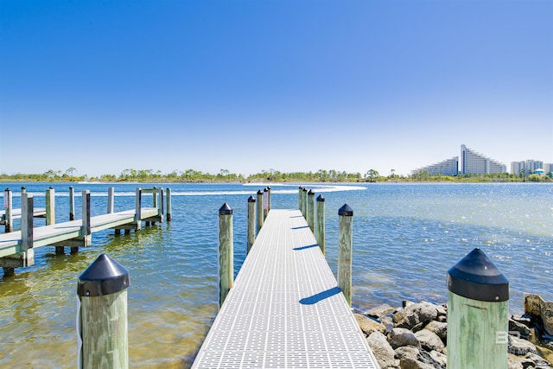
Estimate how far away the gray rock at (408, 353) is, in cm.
497.7
